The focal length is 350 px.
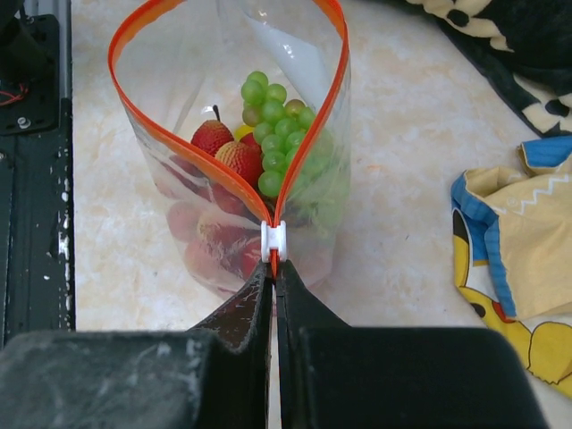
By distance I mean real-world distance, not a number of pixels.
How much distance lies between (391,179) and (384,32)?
0.232 m

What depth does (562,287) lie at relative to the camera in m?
0.331

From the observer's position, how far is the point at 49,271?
0.372 m

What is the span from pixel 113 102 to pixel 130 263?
0.727 feet

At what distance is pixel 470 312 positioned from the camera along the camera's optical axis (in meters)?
0.354

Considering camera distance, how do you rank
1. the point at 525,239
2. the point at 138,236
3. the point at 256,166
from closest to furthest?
the point at 256,166
the point at 525,239
the point at 138,236

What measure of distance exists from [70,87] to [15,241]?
0.715 ft

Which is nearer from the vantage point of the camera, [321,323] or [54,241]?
[321,323]

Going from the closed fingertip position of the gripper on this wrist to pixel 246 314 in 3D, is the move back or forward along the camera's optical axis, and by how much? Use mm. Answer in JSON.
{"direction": "back", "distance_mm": 61}

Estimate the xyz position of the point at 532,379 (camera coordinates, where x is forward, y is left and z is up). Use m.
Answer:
(0.330, -0.235, -0.154)

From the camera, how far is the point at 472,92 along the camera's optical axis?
45.2cm

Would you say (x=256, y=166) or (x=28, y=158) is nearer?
(x=256, y=166)

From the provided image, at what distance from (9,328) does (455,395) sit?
445 millimetres

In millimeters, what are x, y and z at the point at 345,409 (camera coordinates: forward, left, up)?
(30, -5, -16)

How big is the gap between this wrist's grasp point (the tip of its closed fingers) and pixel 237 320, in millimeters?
66

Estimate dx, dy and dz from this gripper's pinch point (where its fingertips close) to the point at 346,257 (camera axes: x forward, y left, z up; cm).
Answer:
(22.6, -6.8, -2.3)

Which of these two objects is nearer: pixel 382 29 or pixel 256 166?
pixel 256 166

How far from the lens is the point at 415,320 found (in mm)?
351

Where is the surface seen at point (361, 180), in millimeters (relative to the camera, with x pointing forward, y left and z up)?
(408, -88, 42)

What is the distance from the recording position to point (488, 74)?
451 millimetres

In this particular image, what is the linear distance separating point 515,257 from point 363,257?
0.476ft

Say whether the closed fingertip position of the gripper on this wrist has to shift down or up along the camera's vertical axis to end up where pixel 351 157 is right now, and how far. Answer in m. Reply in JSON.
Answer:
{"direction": "up", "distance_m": 0.091}

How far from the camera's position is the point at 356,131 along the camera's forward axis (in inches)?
17.00

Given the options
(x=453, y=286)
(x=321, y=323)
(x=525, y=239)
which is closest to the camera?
(x=321, y=323)

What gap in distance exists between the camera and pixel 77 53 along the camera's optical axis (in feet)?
1.591

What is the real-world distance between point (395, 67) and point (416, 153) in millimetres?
134

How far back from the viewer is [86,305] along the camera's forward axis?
1.182ft
